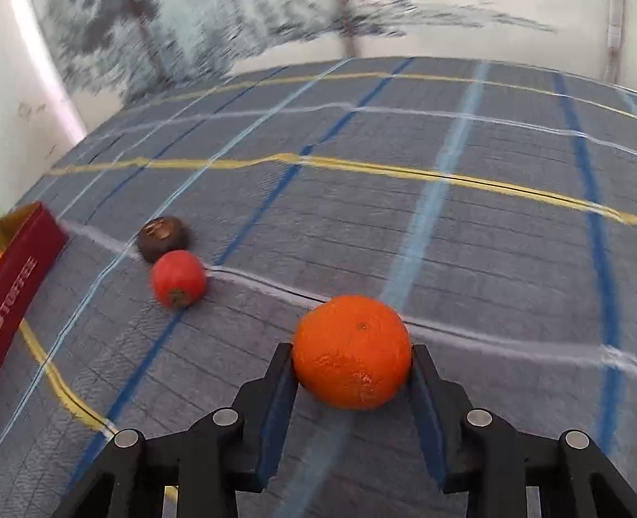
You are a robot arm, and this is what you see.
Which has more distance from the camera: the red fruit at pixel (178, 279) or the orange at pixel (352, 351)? red fruit
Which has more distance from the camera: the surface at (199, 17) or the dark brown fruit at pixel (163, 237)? surface at (199, 17)
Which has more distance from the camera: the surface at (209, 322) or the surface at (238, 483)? surface at (209, 322)
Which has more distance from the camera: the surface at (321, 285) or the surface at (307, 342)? surface at (321, 285)
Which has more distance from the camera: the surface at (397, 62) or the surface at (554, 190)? surface at (397, 62)
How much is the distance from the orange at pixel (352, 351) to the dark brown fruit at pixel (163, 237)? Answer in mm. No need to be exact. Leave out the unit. 154
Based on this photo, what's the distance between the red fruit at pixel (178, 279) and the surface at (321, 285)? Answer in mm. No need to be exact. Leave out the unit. 74
